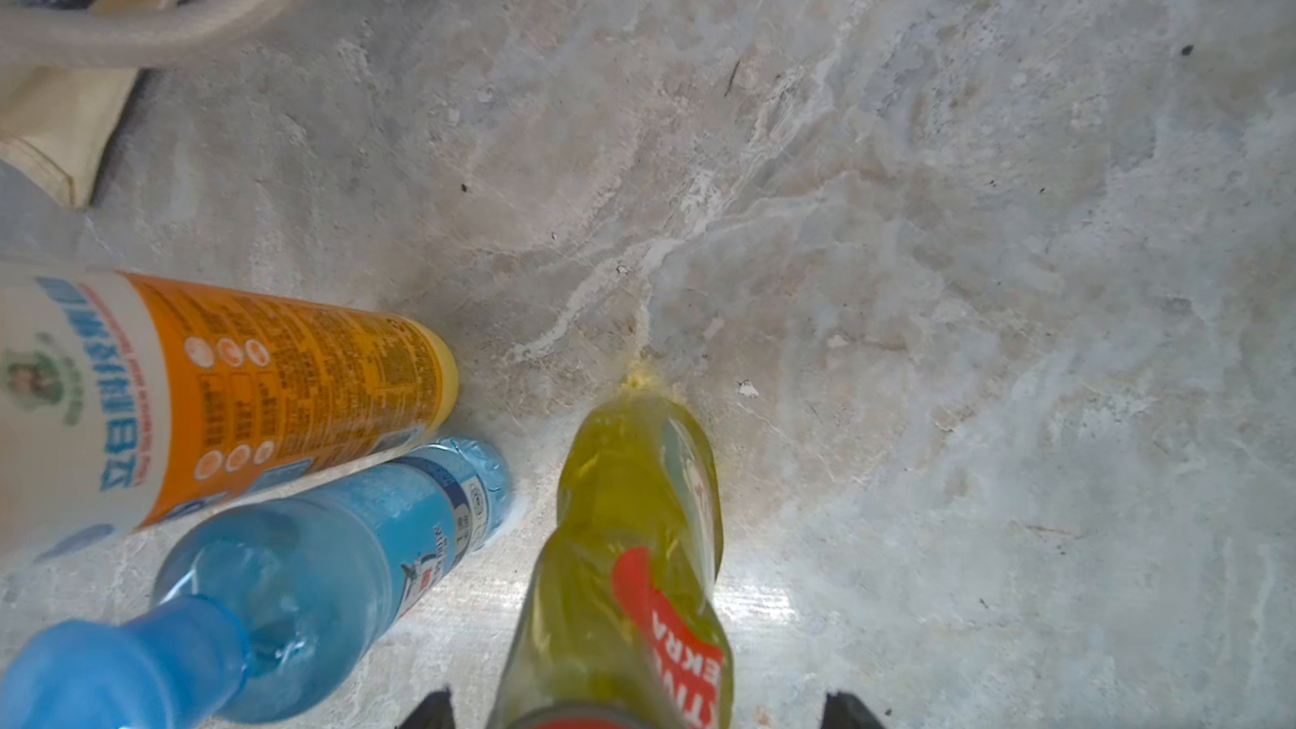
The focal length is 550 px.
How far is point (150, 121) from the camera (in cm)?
25.3
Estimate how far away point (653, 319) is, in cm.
24.5
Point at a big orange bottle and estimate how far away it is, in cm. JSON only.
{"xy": [111, 400], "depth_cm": 9.5}
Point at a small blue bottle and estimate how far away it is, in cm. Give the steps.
Position in the image: (285, 583)
Edges: (197, 527), (315, 704)
Size in the image = √((315 - 197)² + (704 - 527)²) = 213 px
True size ≈ 4.7 cm
Distance = focal length · true size / size in the image = 550 · 4.7 / 213 = 12.1 cm
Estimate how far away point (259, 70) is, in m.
0.248
